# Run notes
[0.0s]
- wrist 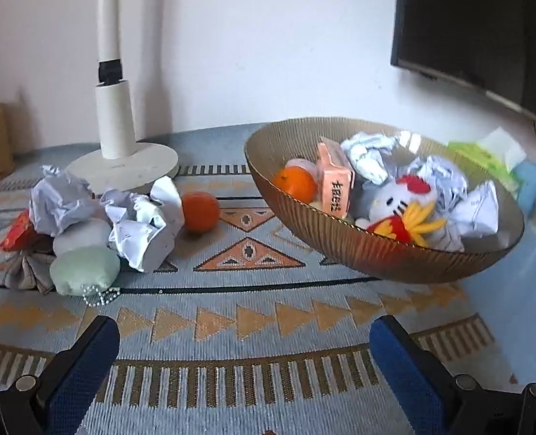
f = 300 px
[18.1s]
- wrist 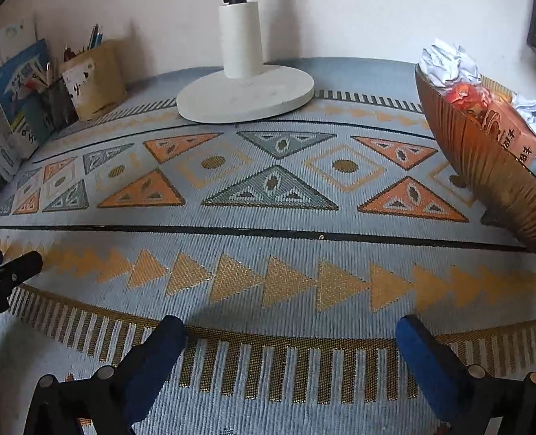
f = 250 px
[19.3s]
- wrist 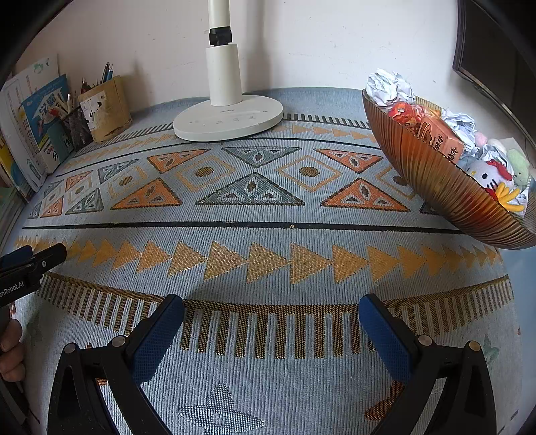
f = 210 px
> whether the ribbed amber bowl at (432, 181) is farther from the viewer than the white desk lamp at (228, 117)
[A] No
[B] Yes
[A] No
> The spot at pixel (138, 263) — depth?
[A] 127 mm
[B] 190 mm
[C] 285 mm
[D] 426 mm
[A] 127 mm
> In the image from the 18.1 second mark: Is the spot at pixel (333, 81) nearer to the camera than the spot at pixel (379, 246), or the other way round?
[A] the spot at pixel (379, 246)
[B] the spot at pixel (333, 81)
[A] the spot at pixel (379, 246)
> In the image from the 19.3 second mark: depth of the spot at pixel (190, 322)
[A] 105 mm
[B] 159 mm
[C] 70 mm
[A] 105 mm
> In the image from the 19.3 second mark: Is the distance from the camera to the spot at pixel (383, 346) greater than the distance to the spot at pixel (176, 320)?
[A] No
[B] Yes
[A] No
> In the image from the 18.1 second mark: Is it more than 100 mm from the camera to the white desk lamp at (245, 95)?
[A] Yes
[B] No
[A] Yes
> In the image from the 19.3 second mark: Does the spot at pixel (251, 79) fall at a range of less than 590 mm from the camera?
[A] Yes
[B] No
[A] Yes
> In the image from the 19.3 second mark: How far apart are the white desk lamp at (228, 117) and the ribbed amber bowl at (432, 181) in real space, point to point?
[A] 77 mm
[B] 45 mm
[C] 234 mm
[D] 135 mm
[C] 234 mm
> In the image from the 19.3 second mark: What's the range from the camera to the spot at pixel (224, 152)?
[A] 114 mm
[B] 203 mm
[B] 203 mm
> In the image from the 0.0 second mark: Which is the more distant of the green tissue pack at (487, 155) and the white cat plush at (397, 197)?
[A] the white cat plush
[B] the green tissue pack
[B] the green tissue pack
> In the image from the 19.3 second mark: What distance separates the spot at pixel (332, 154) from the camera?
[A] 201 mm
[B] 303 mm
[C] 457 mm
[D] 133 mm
[A] 201 mm
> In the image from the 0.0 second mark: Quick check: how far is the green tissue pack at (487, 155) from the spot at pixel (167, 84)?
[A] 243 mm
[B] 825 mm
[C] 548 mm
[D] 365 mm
[C] 548 mm
